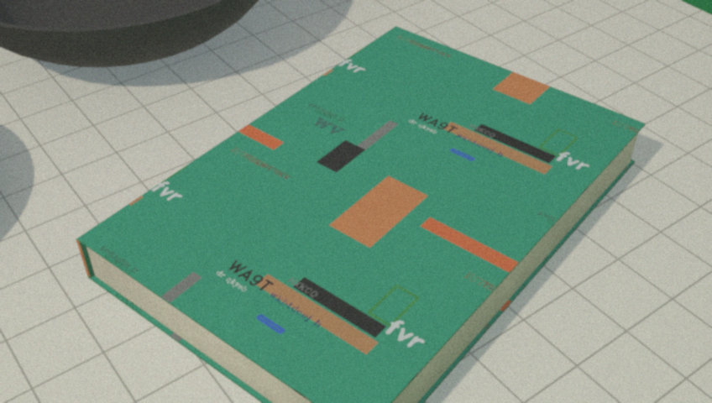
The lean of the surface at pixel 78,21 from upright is 90°.
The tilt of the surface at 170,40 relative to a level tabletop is 58°.
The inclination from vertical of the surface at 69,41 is 20°.
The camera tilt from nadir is 48°.
